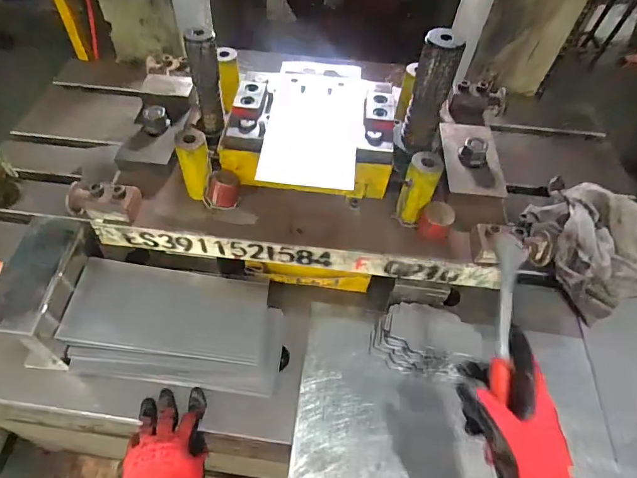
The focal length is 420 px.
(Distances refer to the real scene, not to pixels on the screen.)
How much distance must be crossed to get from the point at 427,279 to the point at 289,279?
202 millimetres

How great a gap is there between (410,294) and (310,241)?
0.535ft

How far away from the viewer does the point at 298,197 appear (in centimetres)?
58.4

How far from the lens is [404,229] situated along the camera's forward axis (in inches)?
23.16

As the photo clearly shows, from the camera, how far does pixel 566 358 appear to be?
0.638 m

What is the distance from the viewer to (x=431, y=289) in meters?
0.595

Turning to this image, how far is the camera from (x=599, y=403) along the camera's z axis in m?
0.599

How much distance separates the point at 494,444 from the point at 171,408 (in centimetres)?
37.7

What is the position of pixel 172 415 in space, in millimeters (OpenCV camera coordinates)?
(-185, 224, 519)

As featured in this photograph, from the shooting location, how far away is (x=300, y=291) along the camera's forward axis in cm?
65.3

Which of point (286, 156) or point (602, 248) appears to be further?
point (602, 248)

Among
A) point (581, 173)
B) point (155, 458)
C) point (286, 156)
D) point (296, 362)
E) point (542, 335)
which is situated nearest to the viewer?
point (155, 458)

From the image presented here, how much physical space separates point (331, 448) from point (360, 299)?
0.216 metres

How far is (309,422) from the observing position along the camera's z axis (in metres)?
0.548

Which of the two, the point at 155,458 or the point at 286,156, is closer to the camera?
the point at 155,458

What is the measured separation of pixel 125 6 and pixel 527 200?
3.060 feet

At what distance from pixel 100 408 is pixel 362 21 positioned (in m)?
2.270

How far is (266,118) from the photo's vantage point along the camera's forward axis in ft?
1.871

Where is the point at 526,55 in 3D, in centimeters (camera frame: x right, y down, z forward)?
(44.9, -39.8, 93.9)

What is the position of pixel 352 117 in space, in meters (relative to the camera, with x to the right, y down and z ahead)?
(0.046, -0.168, 0.583)

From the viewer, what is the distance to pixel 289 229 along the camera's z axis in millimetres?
572

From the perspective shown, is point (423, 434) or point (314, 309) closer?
point (423, 434)

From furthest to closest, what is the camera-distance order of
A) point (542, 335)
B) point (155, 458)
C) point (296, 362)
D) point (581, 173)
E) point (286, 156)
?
point (581, 173)
point (542, 335)
point (296, 362)
point (286, 156)
point (155, 458)
